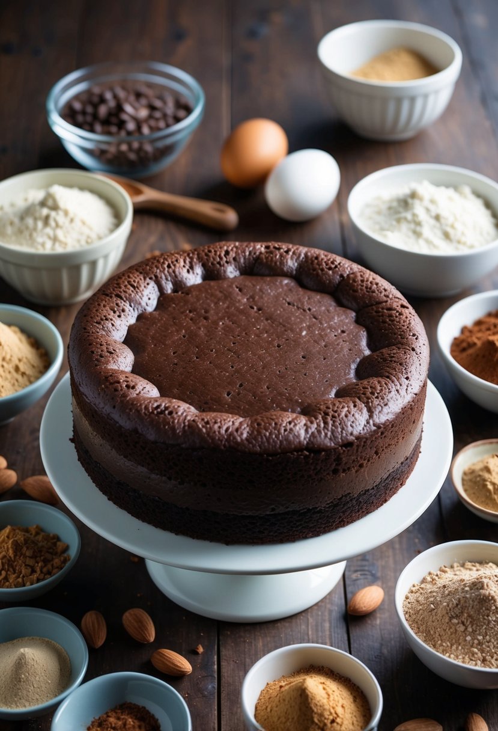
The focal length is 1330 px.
Measured point to point, the wooden spoon at pixel (179, 205) and the bowl of chocolate chips at pixel (125, 115) are 0.093 m apart.
A grasp on the white fluted bowl at pixel (388, 97) requires a jaw opening of about 0.117 m.
Of the two, the bowl of chocolate chips at pixel (125, 115) and the chocolate cake at pixel (247, 392), the farther is the bowl of chocolate chips.
The real-world width of the bowl of chocolate chips at pixel (125, 115) is close to 0.133 m.
